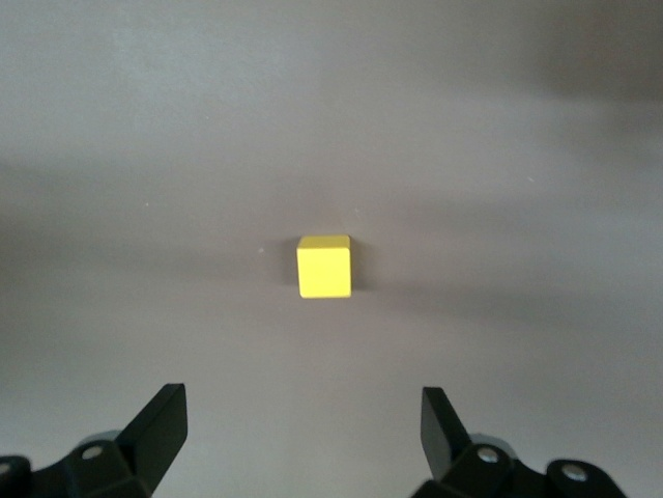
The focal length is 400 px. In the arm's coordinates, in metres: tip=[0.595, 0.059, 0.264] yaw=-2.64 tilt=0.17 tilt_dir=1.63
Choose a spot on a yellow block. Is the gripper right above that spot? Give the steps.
Yellow block: at (323, 254)
Where the gripper would land: (337, 249)
Gap right in the image ≈ -0.013 m
Gap up in the image ≈ -0.005 m
Image right, in the arm's axes = (cos(yaw), sin(yaw)) = (cos(-2.64), sin(-2.64)) = (-0.877, -0.481)
Image up, in the arm's axes = (-sin(yaw), cos(yaw)) = (0.481, -0.877)
Move = gap right · image right + gap up · image up = -0.013 · (-0.877, -0.481) + (-0.005) · (0.481, -0.877) = (0.009, 0.011) m
Goal = tip + move = (0.595, 0.059) + (0.009, 0.011) = (0.604, 0.070) m
Length of the move = √(0.009² + 0.011²) = 0.014 m
Lined up (within 0.02 m)? 0.014 < 0.02, so yes
